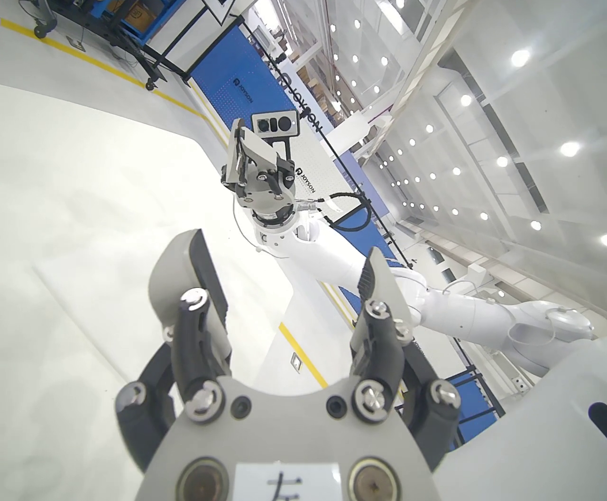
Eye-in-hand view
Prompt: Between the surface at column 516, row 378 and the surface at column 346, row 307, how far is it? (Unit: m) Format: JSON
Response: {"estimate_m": 3.1}

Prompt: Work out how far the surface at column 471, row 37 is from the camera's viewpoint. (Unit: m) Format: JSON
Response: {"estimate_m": 2.8}

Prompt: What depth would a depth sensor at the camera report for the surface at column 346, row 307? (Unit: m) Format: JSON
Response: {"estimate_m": 3.5}

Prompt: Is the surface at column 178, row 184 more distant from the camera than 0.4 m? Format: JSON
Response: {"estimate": true}

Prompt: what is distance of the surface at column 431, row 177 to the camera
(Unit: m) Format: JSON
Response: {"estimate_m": 5.7}

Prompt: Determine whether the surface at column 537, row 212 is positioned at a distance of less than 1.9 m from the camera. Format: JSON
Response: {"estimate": false}

